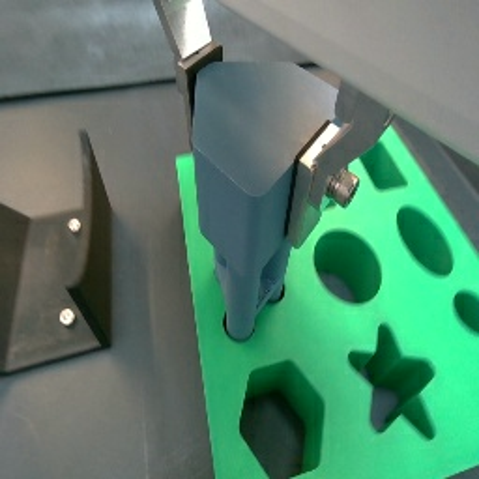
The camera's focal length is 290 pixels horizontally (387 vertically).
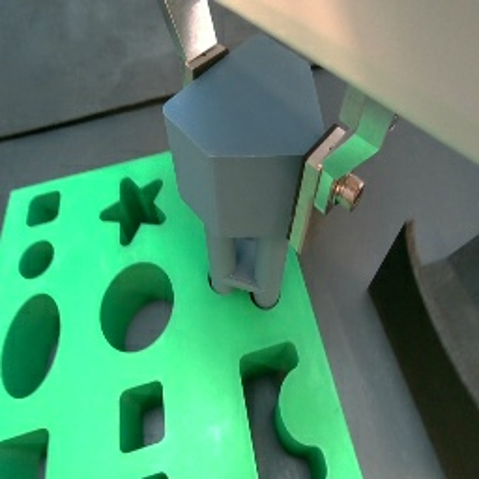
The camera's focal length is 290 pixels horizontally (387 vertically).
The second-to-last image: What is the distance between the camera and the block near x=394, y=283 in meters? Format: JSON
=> {"answer_m": 0.221}
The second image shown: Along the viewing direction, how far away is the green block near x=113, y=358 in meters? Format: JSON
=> {"answer_m": 0.196}
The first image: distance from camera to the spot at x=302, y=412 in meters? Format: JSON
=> {"answer_m": 0.210}
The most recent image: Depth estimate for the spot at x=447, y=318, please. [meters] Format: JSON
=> {"answer_m": 0.243}
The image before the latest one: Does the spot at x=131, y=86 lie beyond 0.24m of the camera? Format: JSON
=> {"answer": true}
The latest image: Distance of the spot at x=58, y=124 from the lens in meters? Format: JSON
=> {"answer_m": 0.379}
